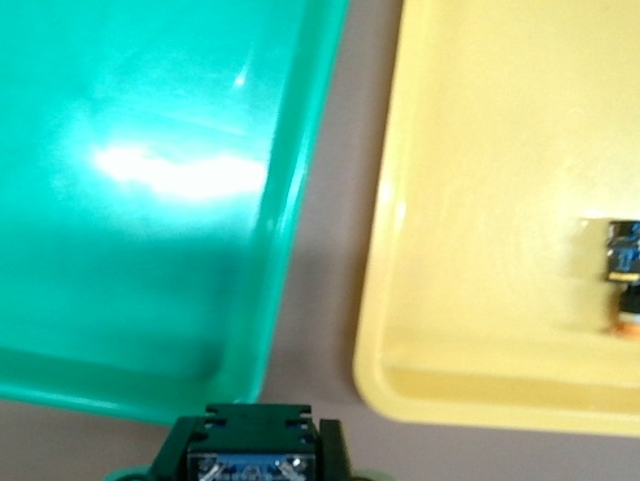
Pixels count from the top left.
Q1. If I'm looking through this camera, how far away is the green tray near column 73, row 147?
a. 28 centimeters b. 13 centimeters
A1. a

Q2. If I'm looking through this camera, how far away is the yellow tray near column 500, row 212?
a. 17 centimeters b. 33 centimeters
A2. b

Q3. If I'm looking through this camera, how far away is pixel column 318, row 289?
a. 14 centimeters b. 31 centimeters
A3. b

